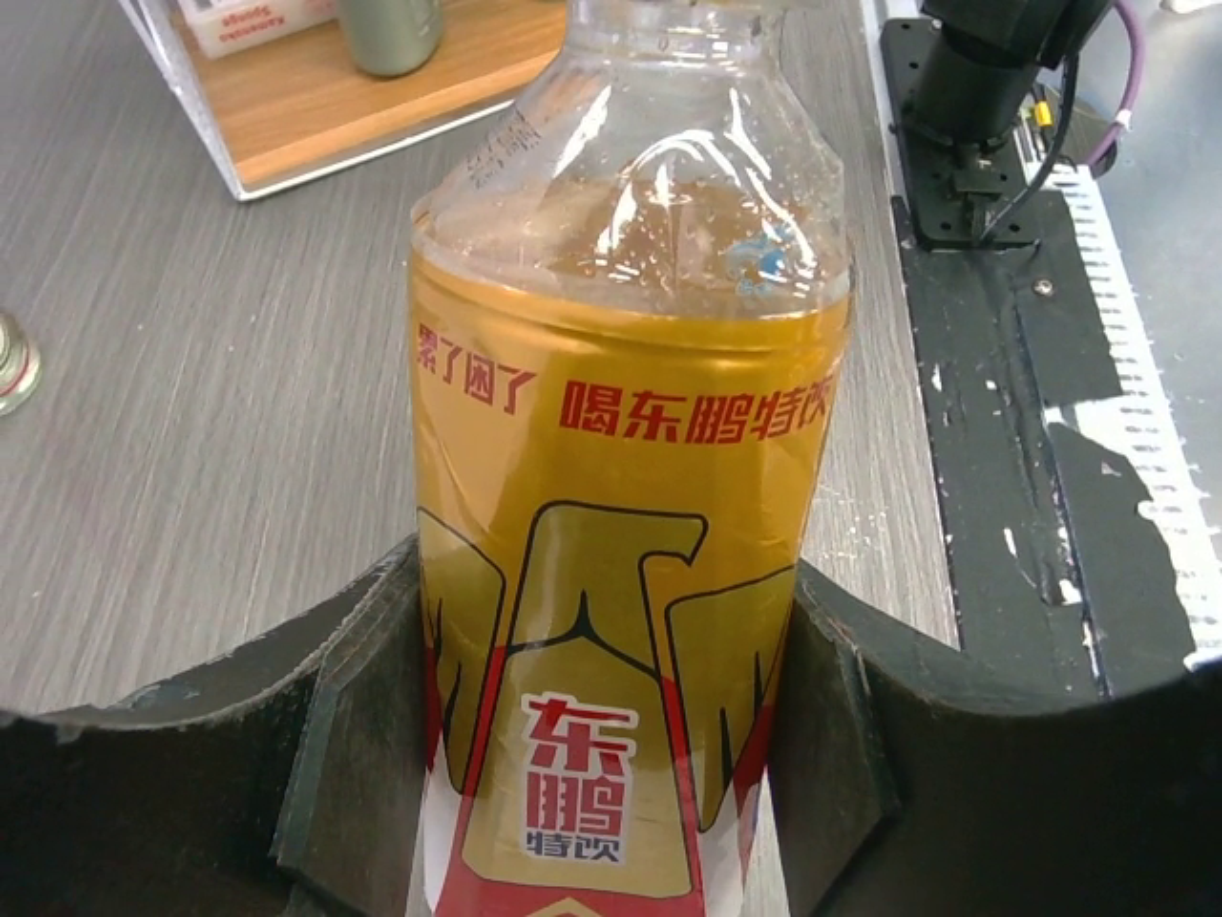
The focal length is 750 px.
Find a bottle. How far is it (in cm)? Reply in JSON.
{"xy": [634, 276], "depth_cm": 7.8}
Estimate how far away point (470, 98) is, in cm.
48.2
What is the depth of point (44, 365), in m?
0.409
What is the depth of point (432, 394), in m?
0.092
